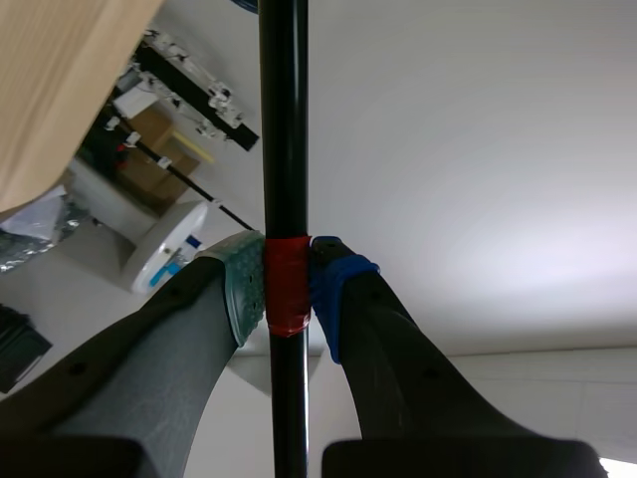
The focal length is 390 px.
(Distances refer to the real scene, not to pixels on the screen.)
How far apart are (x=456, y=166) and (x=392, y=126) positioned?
11.23 inches

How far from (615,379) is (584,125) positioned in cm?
113.1

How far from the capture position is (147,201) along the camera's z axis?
2.196m

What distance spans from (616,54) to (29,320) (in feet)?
8.390

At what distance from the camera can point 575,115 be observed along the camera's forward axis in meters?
1.150

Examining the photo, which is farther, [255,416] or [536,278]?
[255,416]

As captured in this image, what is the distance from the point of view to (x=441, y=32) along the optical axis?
1148mm

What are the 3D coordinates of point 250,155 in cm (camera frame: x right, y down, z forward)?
(-39.2, -42.7, 205.7)

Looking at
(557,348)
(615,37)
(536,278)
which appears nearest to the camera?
(615,37)

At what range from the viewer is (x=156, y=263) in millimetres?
2064

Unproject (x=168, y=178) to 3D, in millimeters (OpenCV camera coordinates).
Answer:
(-904, -336, 2250)

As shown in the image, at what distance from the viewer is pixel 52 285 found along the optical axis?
1998 mm

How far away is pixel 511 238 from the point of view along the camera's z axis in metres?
1.612

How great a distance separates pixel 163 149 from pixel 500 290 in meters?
1.986

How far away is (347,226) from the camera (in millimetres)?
2090

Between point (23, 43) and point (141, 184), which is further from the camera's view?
point (141, 184)

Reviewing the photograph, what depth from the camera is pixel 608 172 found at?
1.226 m
